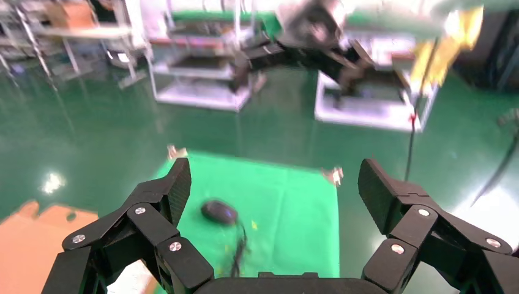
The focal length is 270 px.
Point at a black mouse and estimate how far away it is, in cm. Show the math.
Pixel: (216, 211)
Edge pixels: (203, 205), (237, 220)
Span in pixels = sqrt((237 - 203)**2 + (220 - 205)**2) = 37 px
True span ~ 9.6 cm
Distance = focal length * true span / span in pixels = 270 * 9.6 / 37 = 70.1 cm
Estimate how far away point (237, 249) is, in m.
0.615
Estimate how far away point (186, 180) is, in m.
0.152
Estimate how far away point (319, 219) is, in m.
0.702
